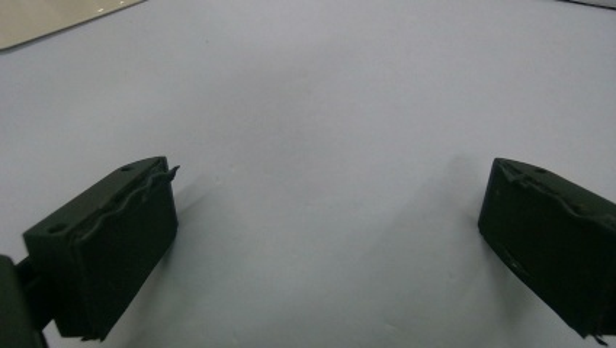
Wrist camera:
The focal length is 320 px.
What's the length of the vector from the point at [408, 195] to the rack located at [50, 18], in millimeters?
~157 mm
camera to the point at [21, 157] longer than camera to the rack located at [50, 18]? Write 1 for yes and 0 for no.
0
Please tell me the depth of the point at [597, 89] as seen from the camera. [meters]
~0.116 m
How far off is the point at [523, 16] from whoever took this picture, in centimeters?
~12.8 cm
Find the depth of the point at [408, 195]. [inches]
~4.0 in
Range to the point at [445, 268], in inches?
~3.6 in
